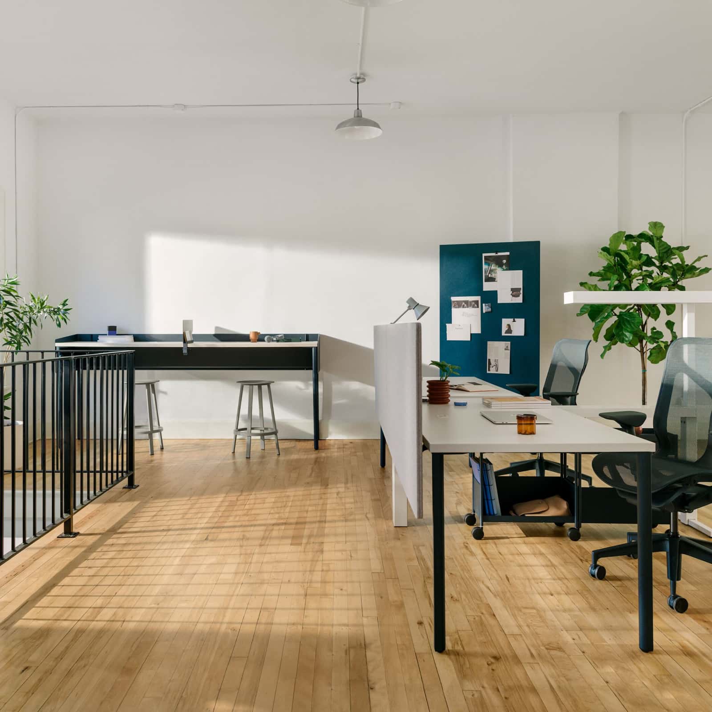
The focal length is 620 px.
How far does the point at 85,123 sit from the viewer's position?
5.95 meters

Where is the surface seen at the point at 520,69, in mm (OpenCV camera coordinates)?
(1261, -2193, 4750)

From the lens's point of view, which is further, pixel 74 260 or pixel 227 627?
pixel 74 260

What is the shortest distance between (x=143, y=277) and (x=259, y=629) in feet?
14.7

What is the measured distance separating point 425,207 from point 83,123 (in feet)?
11.1

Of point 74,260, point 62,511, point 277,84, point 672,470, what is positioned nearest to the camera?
point 672,470

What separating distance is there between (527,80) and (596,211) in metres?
1.45

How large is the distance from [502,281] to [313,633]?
4.07 metres

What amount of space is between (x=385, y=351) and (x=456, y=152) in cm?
336

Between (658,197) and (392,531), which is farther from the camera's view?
(658,197)

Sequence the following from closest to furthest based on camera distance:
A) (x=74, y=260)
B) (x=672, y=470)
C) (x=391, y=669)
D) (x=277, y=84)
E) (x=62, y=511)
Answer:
1. (x=391, y=669)
2. (x=672, y=470)
3. (x=62, y=511)
4. (x=277, y=84)
5. (x=74, y=260)

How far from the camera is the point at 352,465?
191 inches

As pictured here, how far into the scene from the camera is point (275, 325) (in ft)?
19.6

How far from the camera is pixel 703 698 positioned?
69.3 inches

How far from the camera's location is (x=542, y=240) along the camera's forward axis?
5.81m

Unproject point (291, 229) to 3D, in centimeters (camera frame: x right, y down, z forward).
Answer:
(-62, -120, 593)

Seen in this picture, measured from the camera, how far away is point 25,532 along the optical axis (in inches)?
104

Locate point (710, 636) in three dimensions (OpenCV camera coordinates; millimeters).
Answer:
(1210, 958, 2121)

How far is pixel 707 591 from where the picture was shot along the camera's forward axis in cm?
249

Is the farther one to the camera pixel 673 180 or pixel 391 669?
pixel 673 180

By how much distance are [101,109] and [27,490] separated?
3.46 metres

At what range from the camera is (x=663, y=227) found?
209 inches

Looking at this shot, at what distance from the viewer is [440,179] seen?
19.4ft
